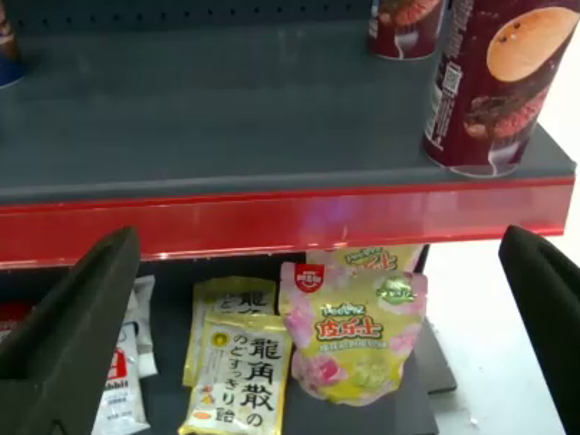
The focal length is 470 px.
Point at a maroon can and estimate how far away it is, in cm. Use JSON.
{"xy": [510, 35], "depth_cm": 25.1}
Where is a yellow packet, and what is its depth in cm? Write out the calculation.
Location: (240, 389)
Endpoints: (198, 372), (285, 382)
Size in the image = √((285 - 198)² + (382 - 372)²) = 88 px
True size ≈ 12.4 cm
Distance = focal length · true size / size in the image = 470 · 12.4 / 88 = 66.2 cm
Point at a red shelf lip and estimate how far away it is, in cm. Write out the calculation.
Location: (22, 236)
Endpoints: (197, 195), (200, 255)
Size in the image = √((200 - 197)² + (255 - 195)²) = 60 px
True size ≈ 4.0 cm
Distance = focal length · true size / size in the image = 470 · 4.0 / 60 = 31.3 cm
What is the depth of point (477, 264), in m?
1.51
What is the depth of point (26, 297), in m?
0.77
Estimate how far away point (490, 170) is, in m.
0.31
